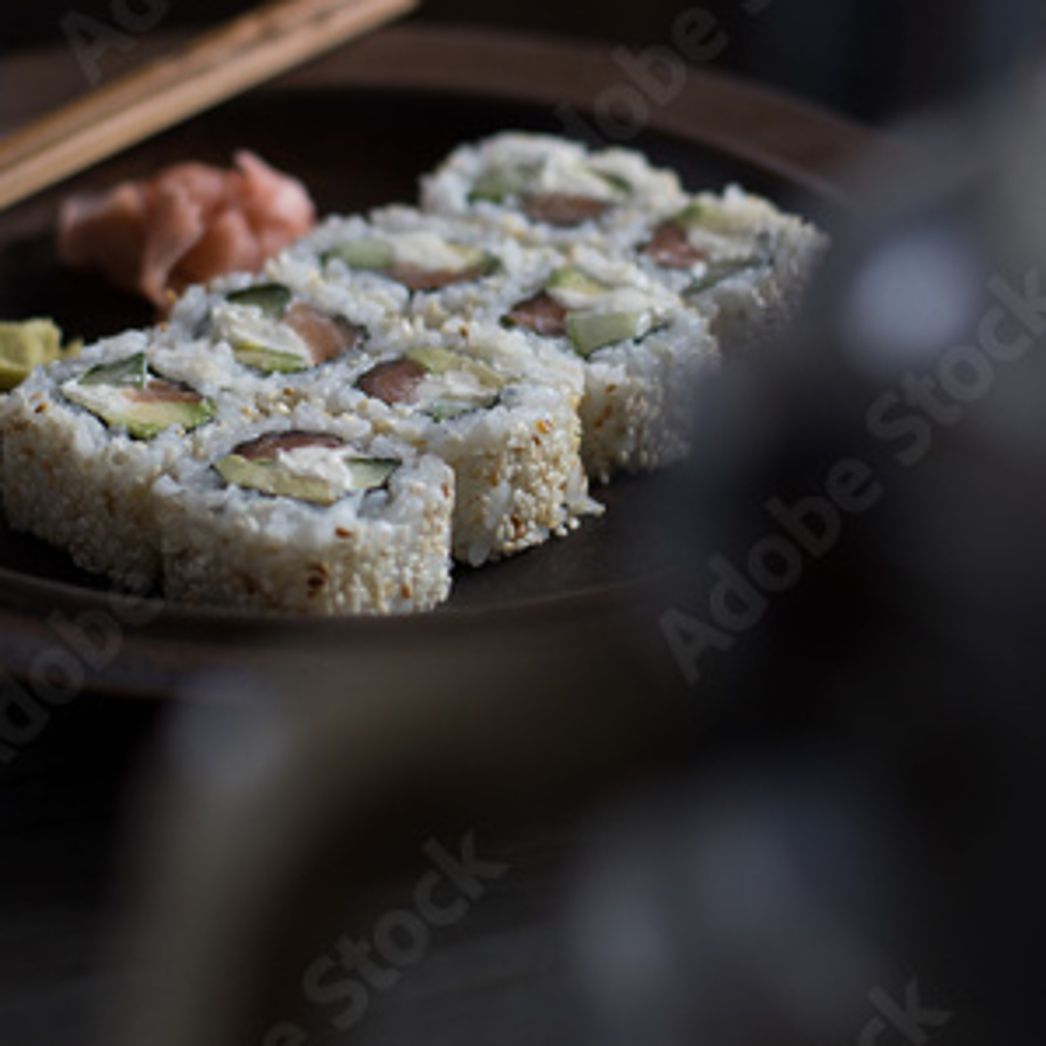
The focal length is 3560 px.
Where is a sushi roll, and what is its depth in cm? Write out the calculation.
Position in the image: (306, 519)
Edge pixels: (155, 509), (449, 526)
Apparent span = √((449 − 155)² + (526 − 509)²) = 294 px
Real span ≈ 4.3 cm
Distance from the camera = focal length × real span ÷ apparent span = 3560 × 4.3 ÷ 294 = 52.1 cm
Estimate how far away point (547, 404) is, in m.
0.548
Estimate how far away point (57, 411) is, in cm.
54.5
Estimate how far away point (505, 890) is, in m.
0.484
